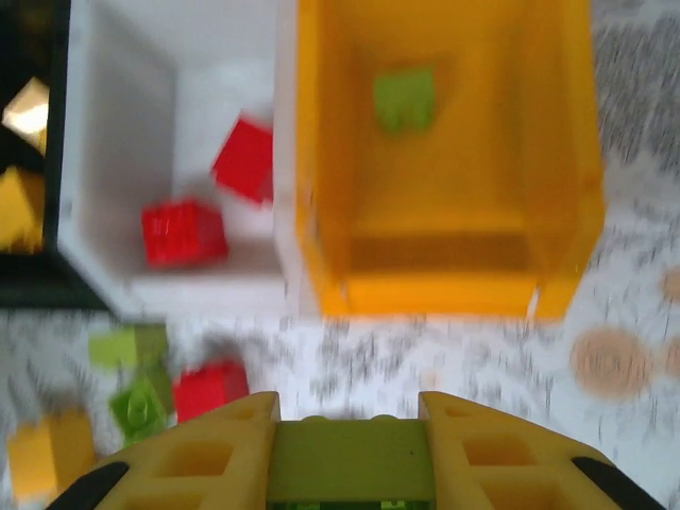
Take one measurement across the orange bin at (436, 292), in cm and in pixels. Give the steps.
Real size ≈ 13.2 cm
Edge pixels: (273, 160), (600, 160)
Size in the image = 600 - 273 = 327 px
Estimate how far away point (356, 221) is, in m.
0.249
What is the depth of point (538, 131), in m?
0.202
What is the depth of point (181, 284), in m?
0.222
